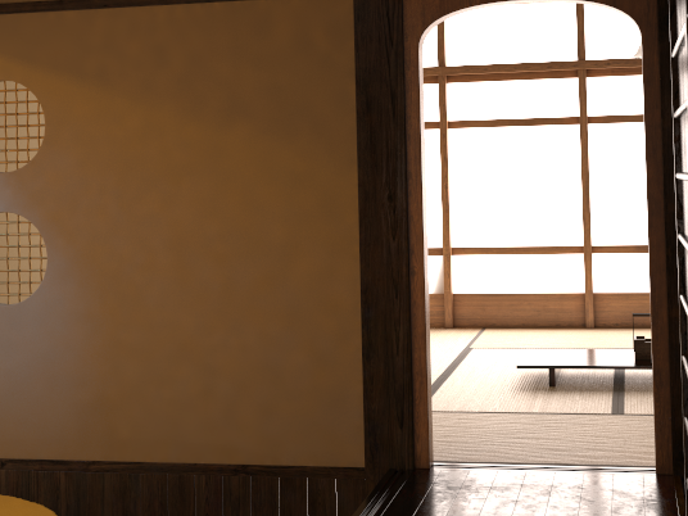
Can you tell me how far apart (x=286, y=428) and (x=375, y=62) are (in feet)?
5.26

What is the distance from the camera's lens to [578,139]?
12.8 m

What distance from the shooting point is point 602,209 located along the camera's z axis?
1274 centimetres

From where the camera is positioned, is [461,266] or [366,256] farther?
[461,266]

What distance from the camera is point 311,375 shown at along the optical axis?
494 centimetres

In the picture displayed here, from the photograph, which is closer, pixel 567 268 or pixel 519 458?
pixel 519 458

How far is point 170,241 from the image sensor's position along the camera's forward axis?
5052 mm

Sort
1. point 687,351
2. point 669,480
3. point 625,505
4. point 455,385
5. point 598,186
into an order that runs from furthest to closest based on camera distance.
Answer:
point 598,186, point 455,385, point 669,480, point 625,505, point 687,351

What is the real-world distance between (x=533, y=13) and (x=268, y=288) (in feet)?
28.8

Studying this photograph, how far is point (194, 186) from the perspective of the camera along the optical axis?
5003 mm

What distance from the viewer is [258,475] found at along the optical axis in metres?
5.02

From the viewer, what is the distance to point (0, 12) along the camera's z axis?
5160mm

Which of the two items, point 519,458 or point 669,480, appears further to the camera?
point 519,458

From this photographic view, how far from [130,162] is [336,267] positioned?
3.42ft

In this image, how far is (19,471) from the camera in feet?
17.4

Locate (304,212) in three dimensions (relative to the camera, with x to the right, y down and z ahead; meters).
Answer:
(-0.17, -0.20, 4.89)

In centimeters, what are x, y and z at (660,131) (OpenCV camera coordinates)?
(127, -51, 450)

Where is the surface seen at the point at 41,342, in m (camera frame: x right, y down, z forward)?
(-1.35, 0.37, 5.23)

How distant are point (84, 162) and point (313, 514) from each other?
183cm

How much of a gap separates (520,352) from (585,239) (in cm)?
140

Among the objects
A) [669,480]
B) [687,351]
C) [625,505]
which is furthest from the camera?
[669,480]

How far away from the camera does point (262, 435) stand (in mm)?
5014

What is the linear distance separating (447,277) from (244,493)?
13.8ft
